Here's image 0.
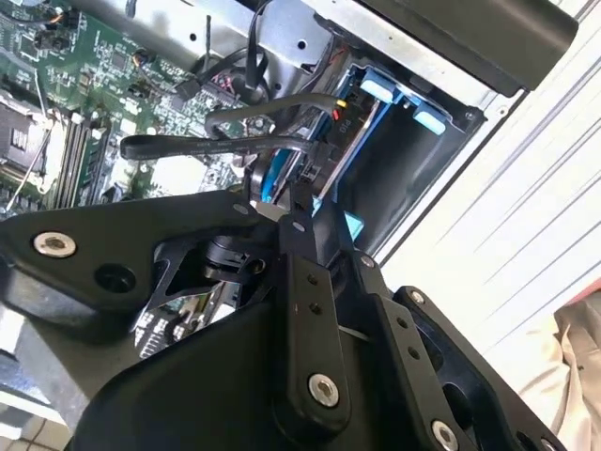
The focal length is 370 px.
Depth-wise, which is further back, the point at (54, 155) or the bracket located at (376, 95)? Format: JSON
{"estimate": "point at (54, 155)"}

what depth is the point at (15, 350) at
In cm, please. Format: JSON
{"estimate_cm": 7.0}

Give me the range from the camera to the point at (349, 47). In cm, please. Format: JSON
{"estimate_cm": 18.9}

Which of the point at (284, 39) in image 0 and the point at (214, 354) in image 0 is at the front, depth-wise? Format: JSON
{"estimate": "point at (214, 354) in image 0"}

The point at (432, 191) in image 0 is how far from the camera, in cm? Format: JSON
{"estimate_cm": 19.4}

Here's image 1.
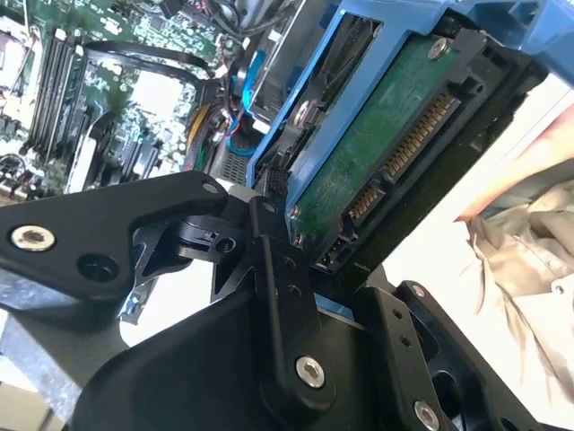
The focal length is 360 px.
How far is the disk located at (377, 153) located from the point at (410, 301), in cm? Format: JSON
{"estimate_cm": 5.0}

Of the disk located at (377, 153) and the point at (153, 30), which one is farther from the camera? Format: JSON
{"estimate": "point at (153, 30)"}

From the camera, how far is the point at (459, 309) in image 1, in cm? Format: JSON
{"estimate_cm": 62.2}

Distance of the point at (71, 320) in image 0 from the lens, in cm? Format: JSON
{"estimate_cm": 6.5}

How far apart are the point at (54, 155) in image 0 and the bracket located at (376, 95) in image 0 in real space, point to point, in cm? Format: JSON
{"estimate_cm": 34.0}

